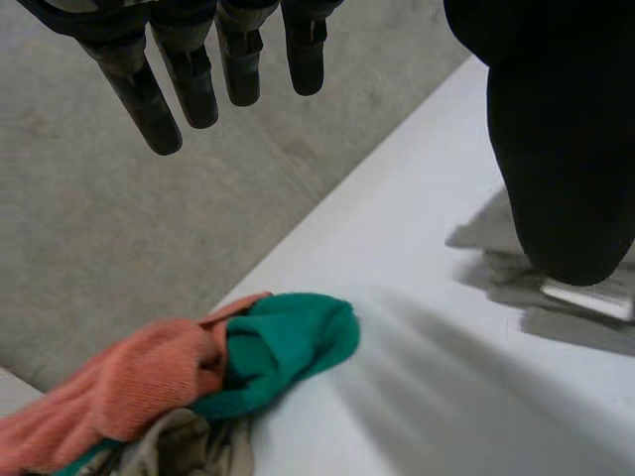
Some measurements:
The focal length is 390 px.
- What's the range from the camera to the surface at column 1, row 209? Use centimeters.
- 59.1 cm
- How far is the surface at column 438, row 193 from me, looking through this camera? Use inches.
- 16.9 in
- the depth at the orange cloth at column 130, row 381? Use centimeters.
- 24.1 cm
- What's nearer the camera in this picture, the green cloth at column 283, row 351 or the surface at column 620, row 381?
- The surface at column 620, row 381
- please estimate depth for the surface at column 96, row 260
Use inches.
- 25.4 in
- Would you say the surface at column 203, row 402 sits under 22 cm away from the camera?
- No
